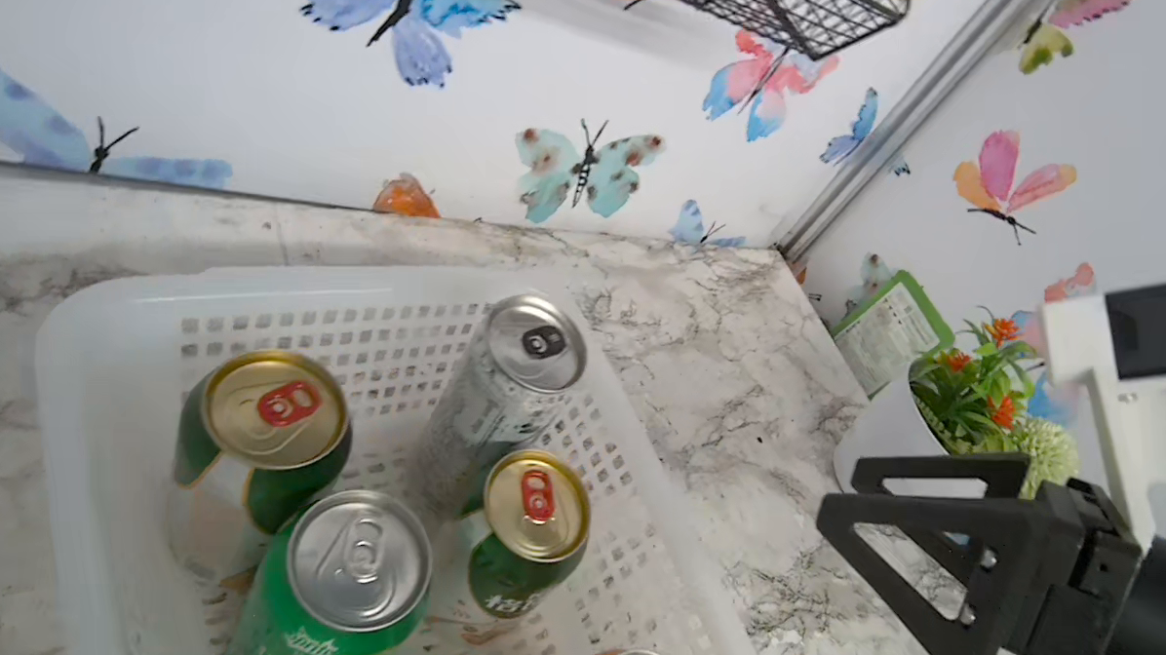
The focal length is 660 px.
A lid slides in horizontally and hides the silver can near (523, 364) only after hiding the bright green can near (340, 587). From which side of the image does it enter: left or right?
left

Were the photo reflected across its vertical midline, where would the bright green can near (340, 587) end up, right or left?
right

